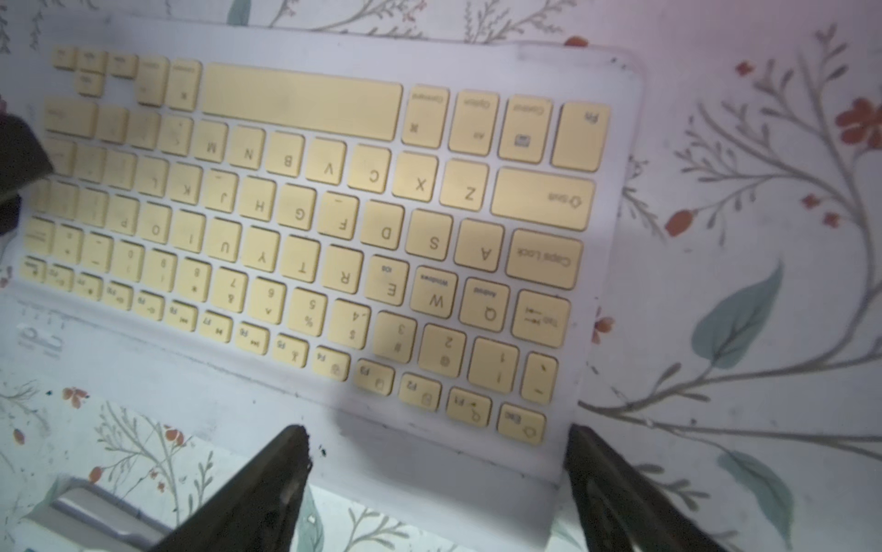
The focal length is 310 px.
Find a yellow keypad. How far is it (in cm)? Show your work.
Pixel: (329, 361)
Edges: (313, 358), (348, 369)
Apparent span = √((348 − 313)² + (369 − 358)²) = 37 px
Real span ≈ 1.4 cm
Depth = focal length × real span ÷ apparent span = 310 × 1.4 ÷ 37 = 11.7 cm
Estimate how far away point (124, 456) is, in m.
0.135
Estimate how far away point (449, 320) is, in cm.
10.3
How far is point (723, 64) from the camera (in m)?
0.091
